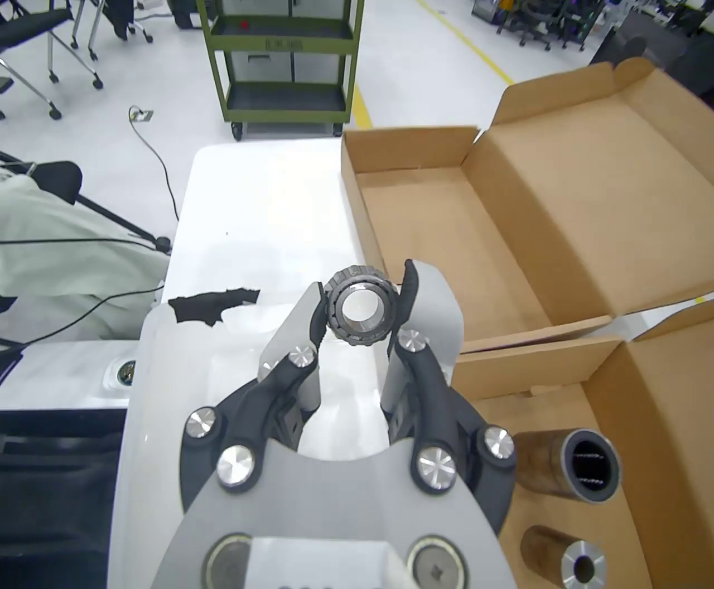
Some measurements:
[INFO] distance from camera to the spot at column 391, row 206: 38.4 centimetres.
[INFO] Euclidean distance the spot at column 502, row 156 to the spot at column 550, row 47: 431.5 centimetres.
[INFO] the spot at column 497, row 387 depth value: 24.5 centimetres.
[INFO] the spot at column 550, row 47 distance from lens: 287.7 centimetres.
[INFO] distance from camera to the spot at column 108, row 385: 45.1 centimetres.
[INFO] depth of the spot at column 191, row 49: 196.8 centimetres.
[INFO] distance camera to the spot at column 502, row 156: 35.8 centimetres.
